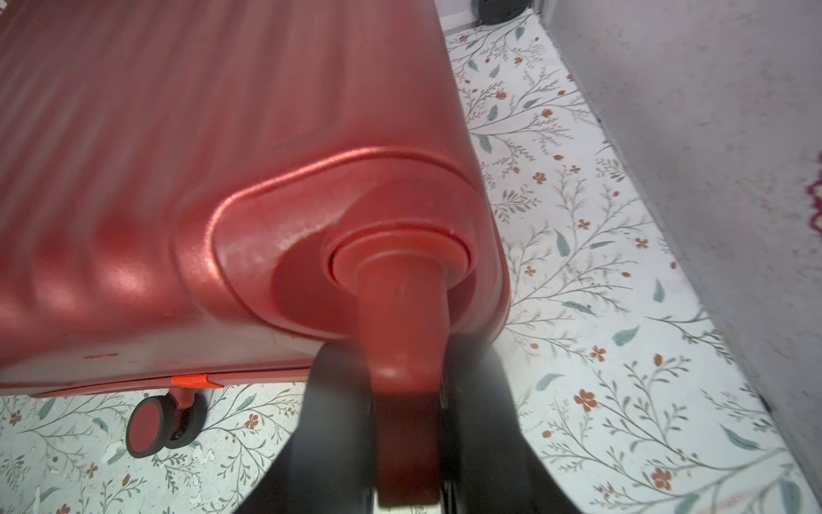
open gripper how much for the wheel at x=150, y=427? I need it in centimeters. 5.2
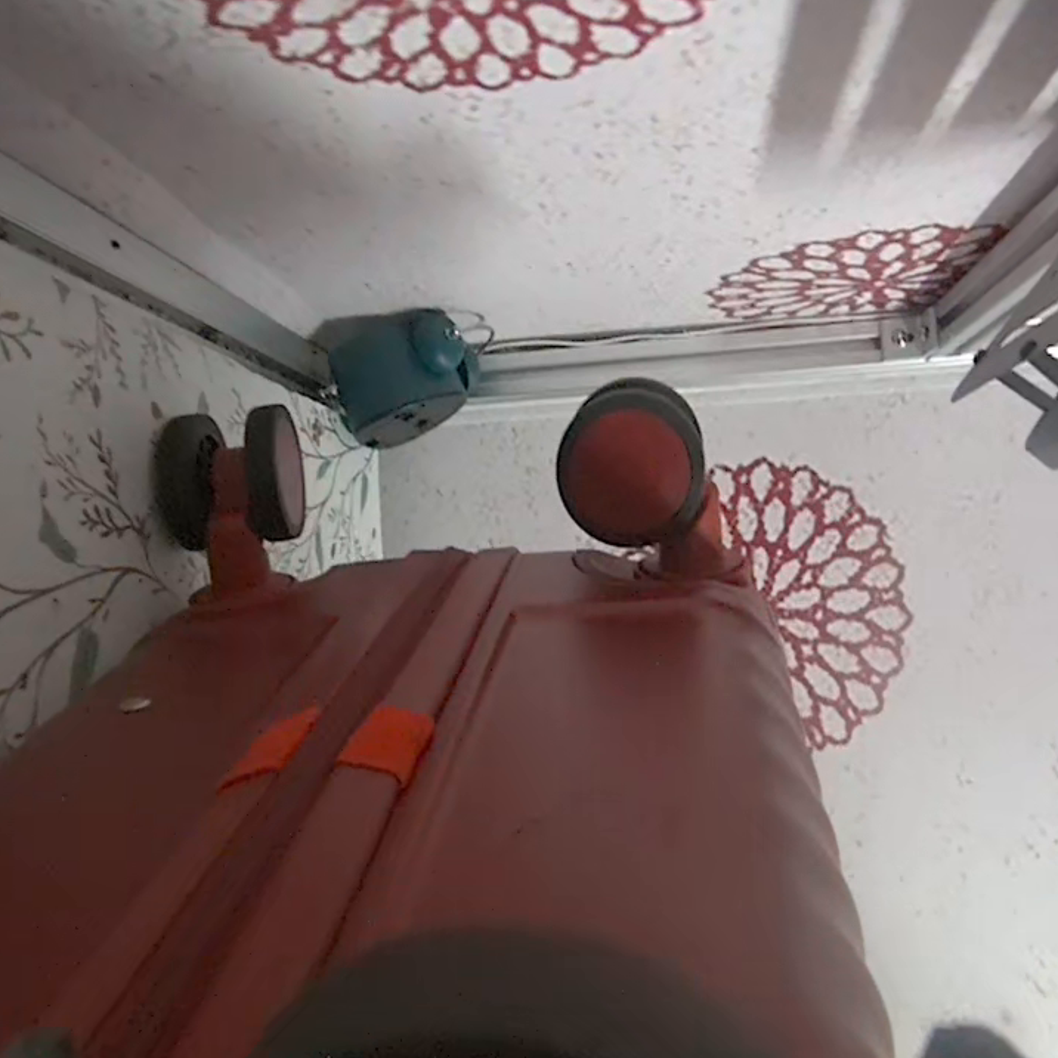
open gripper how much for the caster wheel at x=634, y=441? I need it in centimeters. 5.7
